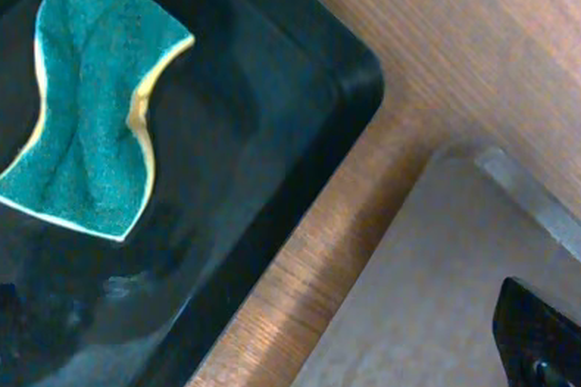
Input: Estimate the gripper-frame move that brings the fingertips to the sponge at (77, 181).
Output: It's 0.084m to the left, 0.040m down and 0.114m forward.
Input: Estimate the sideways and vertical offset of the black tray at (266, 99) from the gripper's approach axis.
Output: Move 0.003m to the right and 0.031m down.
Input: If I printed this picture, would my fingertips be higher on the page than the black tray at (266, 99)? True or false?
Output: False.
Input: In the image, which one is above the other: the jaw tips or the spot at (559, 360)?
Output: In the image, the jaw tips are above the spot at (559, 360).
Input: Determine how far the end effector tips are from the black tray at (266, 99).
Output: Distance is 0.196m.
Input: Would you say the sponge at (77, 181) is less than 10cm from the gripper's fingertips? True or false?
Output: False.
